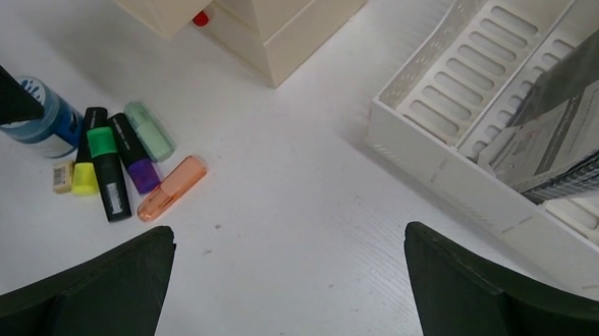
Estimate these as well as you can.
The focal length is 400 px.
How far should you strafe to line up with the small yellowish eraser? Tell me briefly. My estimate is 25.4 cm left.
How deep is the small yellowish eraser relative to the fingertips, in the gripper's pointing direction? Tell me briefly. 20.6 cm ahead.
